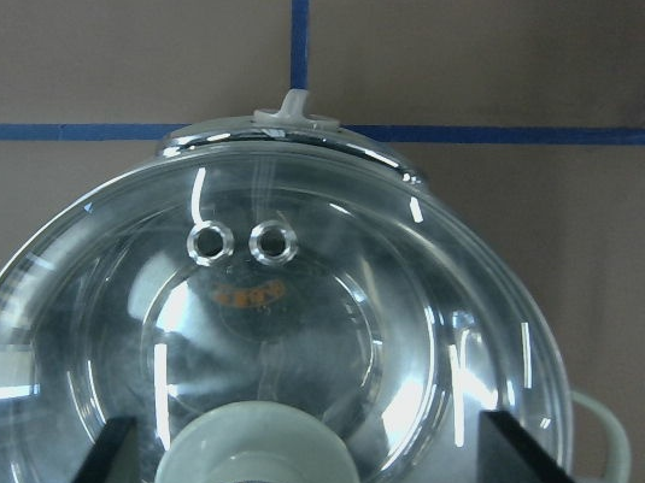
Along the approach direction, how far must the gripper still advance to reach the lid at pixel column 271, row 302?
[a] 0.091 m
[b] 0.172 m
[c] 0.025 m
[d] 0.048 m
a
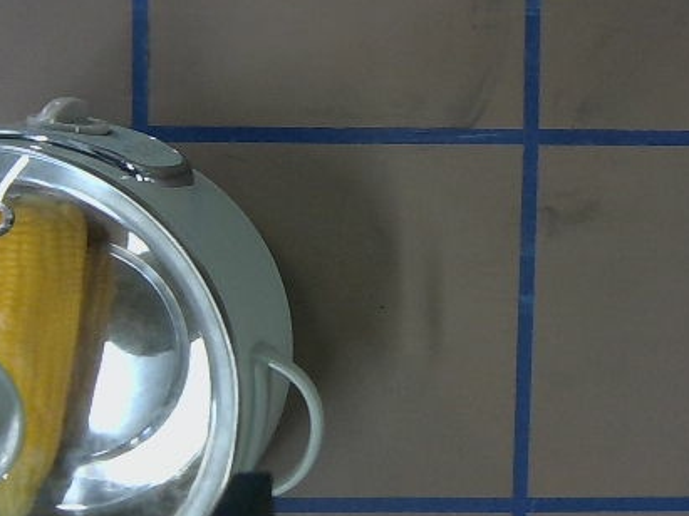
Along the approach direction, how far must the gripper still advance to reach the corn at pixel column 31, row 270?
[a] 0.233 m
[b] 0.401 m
a
